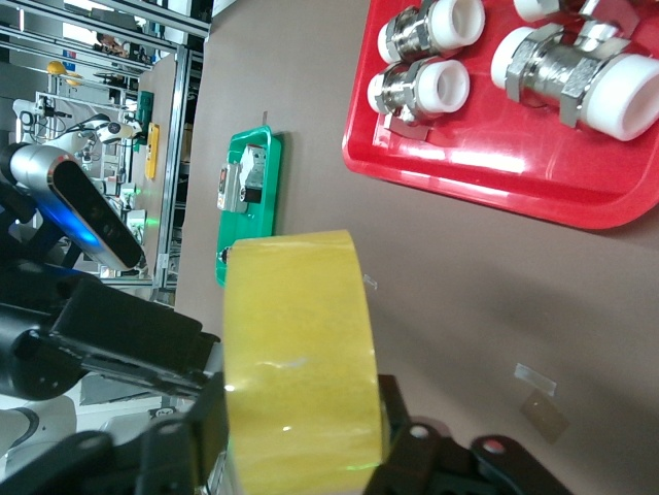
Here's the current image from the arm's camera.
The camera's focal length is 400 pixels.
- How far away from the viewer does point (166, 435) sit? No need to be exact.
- From where the picture was taken, point (166, 435) is about 4 inches away.
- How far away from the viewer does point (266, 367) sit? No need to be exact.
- From where the picture was taken, point (266, 367) is about 5 inches away.
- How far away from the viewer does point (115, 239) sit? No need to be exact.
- From where the picture was taken, point (115, 239) is about 10 inches away.
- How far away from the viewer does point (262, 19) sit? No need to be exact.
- From where the picture was taken, point (262, 19) is about 34 inches away.
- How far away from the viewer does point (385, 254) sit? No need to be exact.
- From where the picture was taken, point (385, 254) is about 17 inches away.
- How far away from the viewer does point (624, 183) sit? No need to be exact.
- From where the picture was taken, point (624, 183) is about 9 inches away.
